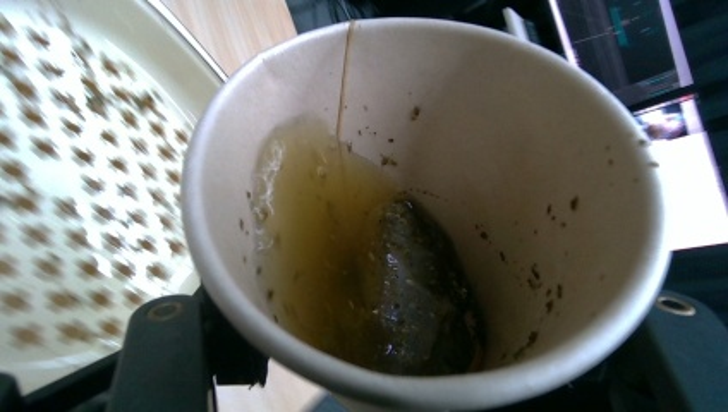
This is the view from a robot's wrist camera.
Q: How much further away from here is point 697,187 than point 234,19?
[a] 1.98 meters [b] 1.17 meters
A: b
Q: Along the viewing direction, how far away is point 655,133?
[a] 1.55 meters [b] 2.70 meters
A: a
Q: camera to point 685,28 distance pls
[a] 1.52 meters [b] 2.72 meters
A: a
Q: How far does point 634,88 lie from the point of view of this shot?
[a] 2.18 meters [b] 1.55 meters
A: b
